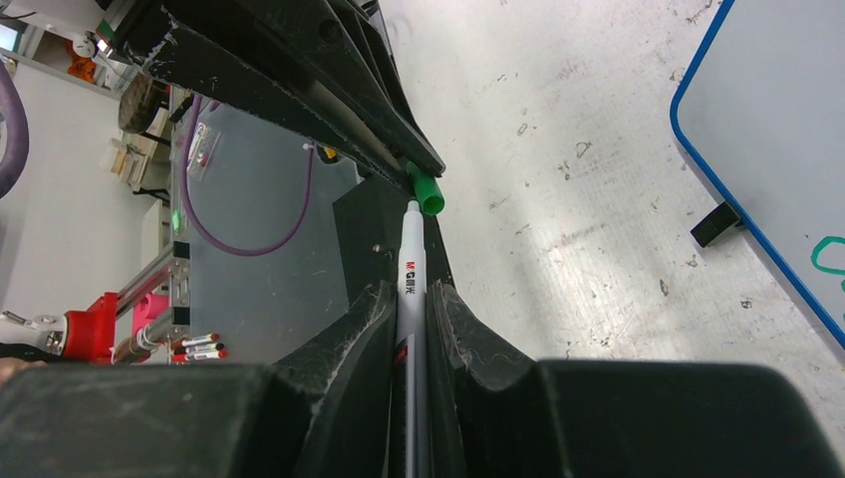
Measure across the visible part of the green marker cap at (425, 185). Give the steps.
Physical size: about 2.4 cm
Endpoints: (418, 167), (436, 214)
Size in the image = sqrt((436 - 418)^2 + (214 - 167)^2) = 50 px
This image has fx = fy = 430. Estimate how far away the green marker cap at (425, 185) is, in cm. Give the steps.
Depth = focal length * physical size / size in the image = 430 * 2.4 / 50 = 20.6 cm
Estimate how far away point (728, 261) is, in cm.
26.5
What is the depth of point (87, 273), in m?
2.23
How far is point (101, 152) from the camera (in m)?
2.53
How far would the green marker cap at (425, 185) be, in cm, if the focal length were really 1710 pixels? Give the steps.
Depth = focal length * physical size / size in the image = 1710 * 2.4 / 50 = 82.1 cm
